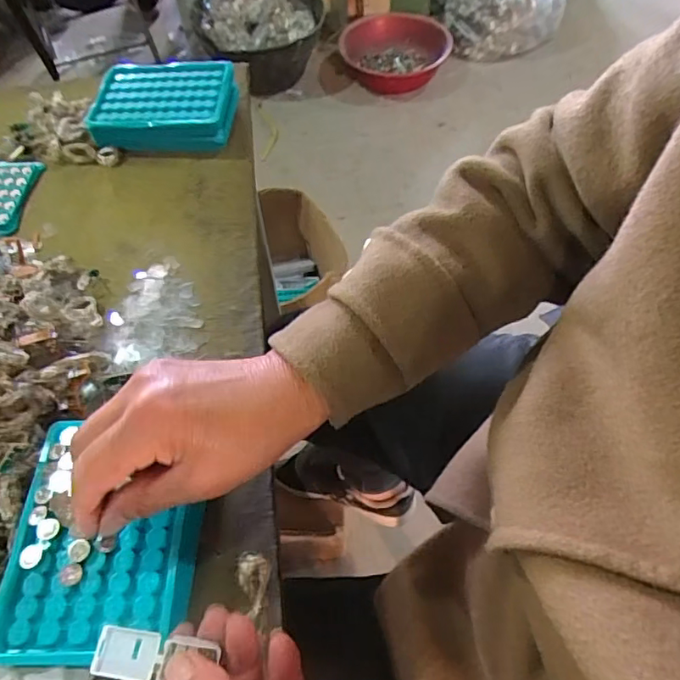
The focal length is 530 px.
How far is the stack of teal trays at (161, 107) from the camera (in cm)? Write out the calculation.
Endpoints: (88, 109), (237, 106)
True span ≈ 15.0 cm
Span in the image = sqrt((237 - 88)^2 + (109 - 106)^2) = 149 px
Distance from the camera = focal length * true span / span in the image = 530 * 15.0 / 149 = 53.4 cm
